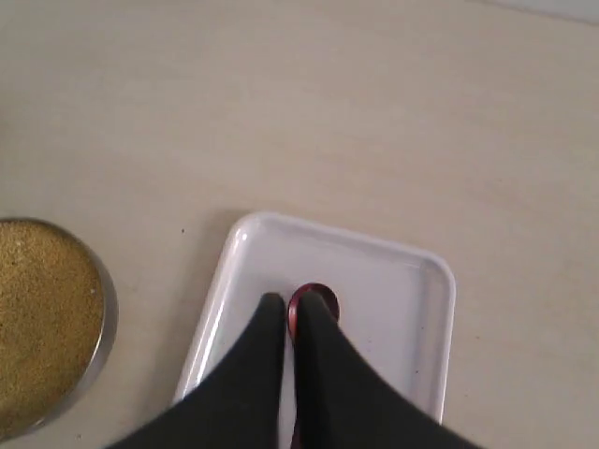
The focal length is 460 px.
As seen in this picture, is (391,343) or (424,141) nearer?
(391,343)

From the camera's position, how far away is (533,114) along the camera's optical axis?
1.568ft

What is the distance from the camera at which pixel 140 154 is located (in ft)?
1.486

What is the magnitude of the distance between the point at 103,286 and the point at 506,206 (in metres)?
0.353

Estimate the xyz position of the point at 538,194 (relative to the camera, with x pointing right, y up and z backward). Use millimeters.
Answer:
(228, 10, -440)

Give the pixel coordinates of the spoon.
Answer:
(325, 297)

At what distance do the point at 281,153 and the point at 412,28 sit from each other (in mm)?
220

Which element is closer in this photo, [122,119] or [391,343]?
[391,343]

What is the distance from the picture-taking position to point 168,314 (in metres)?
0.387

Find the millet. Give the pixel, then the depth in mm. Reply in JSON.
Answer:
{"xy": [37, 319], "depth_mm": 336}

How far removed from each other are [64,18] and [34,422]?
430 mm

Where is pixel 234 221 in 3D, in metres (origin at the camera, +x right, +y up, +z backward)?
(-0.058, -0.015, -0.425)

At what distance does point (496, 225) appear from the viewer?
1.397ft

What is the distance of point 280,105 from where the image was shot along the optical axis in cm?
48.0

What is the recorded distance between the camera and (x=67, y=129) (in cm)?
46.4

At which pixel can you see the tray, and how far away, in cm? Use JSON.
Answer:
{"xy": [393, 291], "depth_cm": 39.9}

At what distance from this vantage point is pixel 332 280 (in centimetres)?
40.2

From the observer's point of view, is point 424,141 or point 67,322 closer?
point 67,322

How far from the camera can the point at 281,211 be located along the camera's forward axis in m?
0.429

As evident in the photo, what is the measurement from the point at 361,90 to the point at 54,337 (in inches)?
14.13
